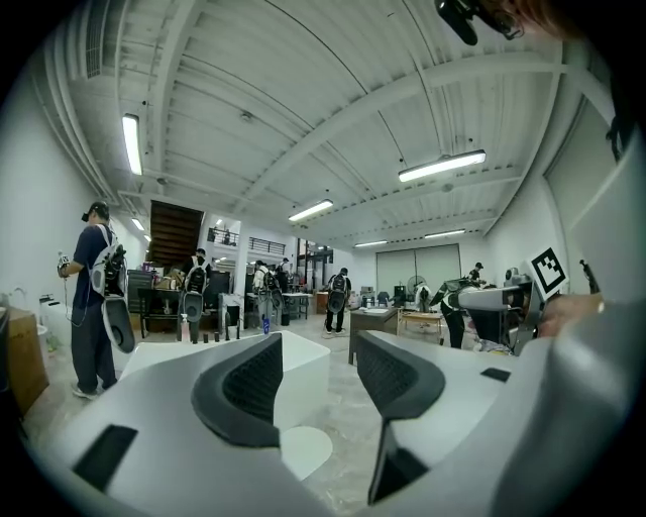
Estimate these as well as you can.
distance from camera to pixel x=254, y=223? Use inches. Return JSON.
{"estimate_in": 150.4}
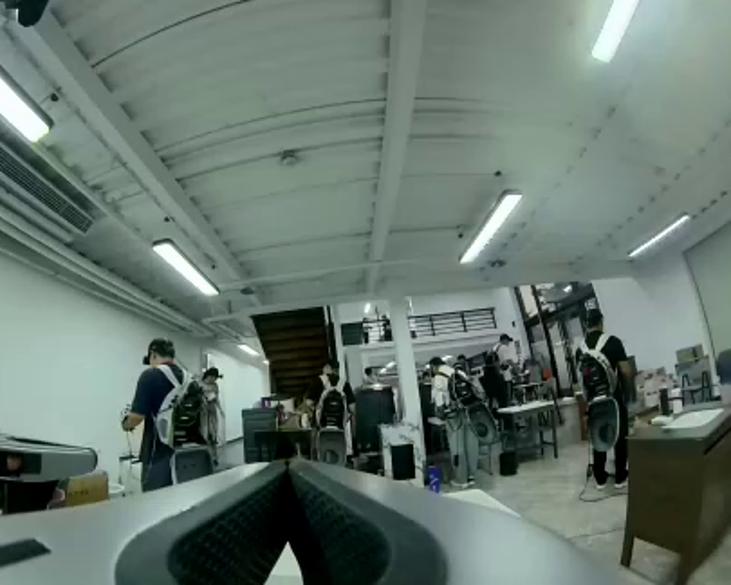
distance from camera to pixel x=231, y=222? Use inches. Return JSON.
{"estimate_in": 96.3}
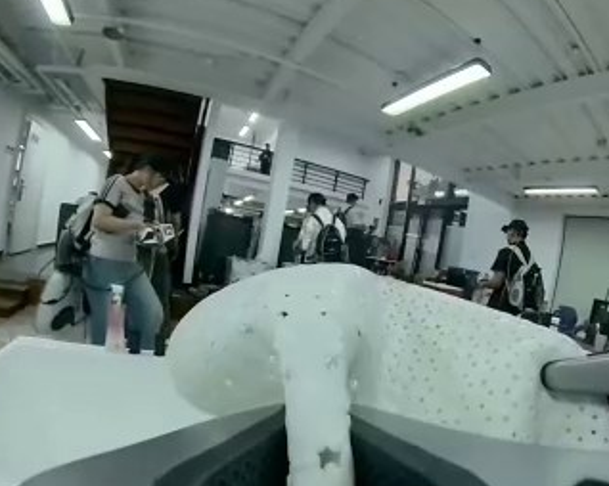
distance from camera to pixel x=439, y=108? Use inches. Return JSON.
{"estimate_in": 120.0}
